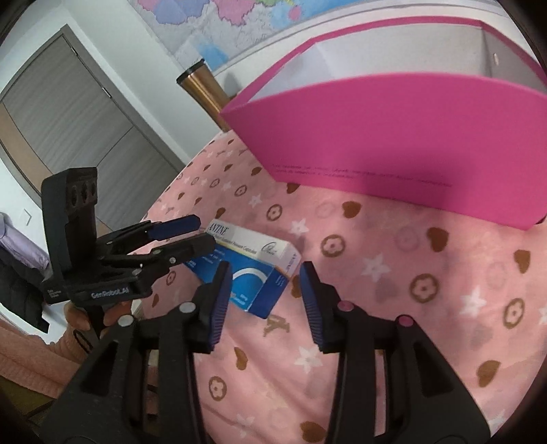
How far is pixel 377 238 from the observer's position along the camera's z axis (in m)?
0.14

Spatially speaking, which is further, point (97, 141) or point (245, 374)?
point (97, 141)

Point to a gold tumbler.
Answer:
(202, 89)

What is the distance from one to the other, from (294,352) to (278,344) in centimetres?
1.4

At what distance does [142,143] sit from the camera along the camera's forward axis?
1.18 meters

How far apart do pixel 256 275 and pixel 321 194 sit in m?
0.10

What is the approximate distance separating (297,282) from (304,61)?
0.30 meters

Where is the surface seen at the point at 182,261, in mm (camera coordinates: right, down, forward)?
(-65, 37, 153)

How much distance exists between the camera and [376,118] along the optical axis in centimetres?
10.0

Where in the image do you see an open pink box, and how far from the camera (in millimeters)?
(392, 143), 108 millimeters

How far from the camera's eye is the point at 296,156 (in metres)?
0.18

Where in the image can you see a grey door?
[68,119]

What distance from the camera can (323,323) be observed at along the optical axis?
7.2 cm

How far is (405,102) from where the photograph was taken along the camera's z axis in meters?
0.08

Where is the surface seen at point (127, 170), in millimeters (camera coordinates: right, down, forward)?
(-917, -292, 1153)

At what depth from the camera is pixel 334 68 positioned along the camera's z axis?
28.5 centimetres

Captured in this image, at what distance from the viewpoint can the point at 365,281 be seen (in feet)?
0.42

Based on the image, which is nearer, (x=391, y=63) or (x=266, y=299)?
(x=266, y=299)

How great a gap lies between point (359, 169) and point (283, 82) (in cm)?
17.0

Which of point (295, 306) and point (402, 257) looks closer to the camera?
point (402, 257)
